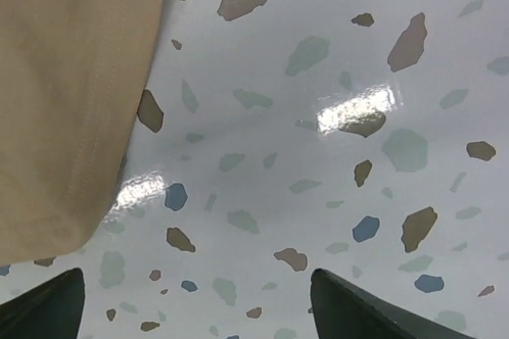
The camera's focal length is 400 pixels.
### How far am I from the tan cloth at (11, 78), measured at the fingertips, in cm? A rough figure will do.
13 centimeters

